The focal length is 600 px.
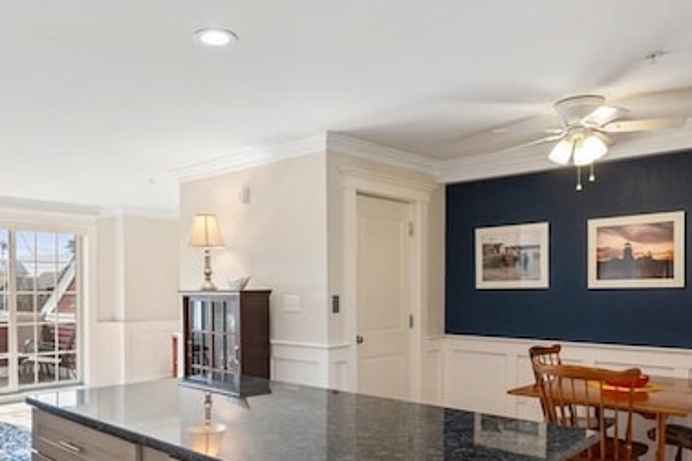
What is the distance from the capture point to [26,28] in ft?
8.04

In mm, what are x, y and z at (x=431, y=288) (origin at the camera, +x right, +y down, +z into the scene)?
(728, 516, 5351)

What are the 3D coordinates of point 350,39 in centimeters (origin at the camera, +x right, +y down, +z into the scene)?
(1, -83, 273)

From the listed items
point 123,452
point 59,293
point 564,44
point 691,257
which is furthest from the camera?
point 59,293

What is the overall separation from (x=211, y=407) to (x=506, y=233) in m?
3.67

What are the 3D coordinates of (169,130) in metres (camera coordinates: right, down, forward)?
(-1.21, -0.67, 4.06)

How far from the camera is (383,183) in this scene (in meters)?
4.82

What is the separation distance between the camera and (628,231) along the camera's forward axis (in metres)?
4.68

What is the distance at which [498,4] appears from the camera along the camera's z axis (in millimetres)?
2482

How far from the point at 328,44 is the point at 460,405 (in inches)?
145

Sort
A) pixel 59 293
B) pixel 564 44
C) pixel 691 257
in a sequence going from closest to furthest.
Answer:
1. pixel 564 44
2. pixel 691 257
3. pixel 59 293

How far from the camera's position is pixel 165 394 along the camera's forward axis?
93.4 inches

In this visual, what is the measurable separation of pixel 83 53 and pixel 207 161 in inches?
89.9

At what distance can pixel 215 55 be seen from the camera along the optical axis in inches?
112

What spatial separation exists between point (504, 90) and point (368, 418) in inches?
85.5

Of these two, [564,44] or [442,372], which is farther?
[442,372]

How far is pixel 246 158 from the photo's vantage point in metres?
4.76

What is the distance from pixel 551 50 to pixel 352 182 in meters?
1.83

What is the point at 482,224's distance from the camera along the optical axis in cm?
540

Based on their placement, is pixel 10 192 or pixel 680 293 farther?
pixel 10 192

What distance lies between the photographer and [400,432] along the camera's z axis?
1827mm

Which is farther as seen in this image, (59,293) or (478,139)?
(59,293)

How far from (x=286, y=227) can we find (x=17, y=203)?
4123 millimetres
